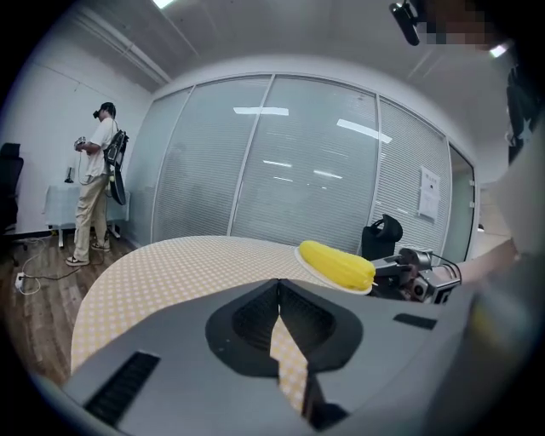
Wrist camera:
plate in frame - yes
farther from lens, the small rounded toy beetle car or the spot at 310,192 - not in frame
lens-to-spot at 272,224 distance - 0.99 m
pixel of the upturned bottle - no upturned bottle in view
